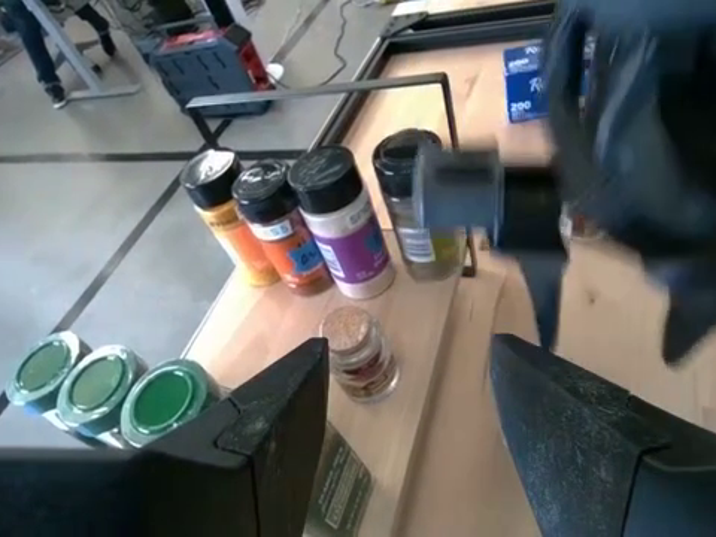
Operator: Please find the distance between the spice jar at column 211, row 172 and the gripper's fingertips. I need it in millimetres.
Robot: The fingertips are 272 millimetres from the spice jar at column 211, row 172.
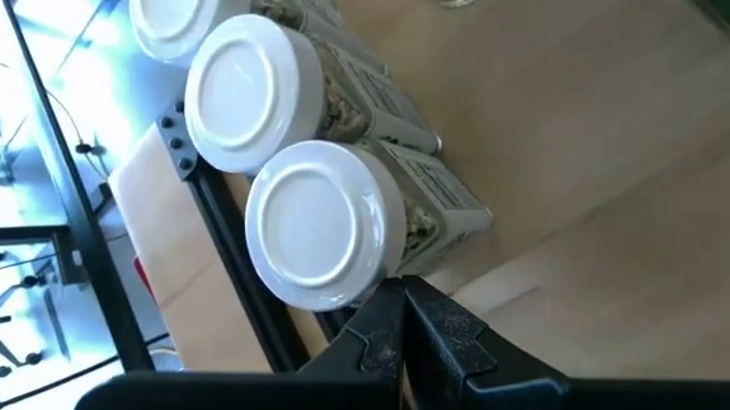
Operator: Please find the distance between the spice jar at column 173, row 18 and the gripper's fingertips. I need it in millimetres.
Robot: The fingertips are 112 millimetres from the spice jar at column 173, row 18.
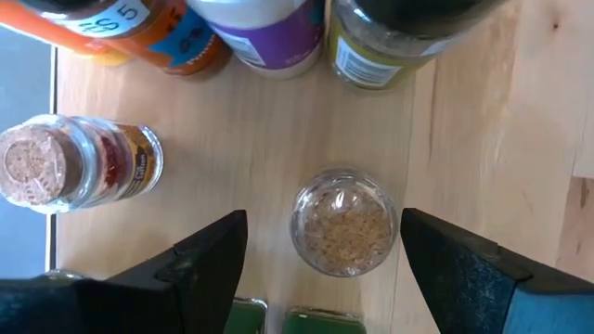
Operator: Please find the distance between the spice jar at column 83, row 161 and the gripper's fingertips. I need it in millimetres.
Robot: The fingertips are 91 millimetres from the spice jar at column 83, row 161.
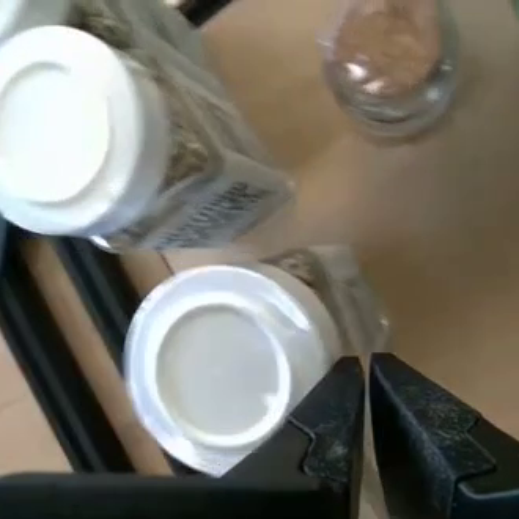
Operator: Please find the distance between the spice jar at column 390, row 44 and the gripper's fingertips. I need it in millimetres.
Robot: The fingertips are 90 millimetres from the spice jar at column 390, row 44.
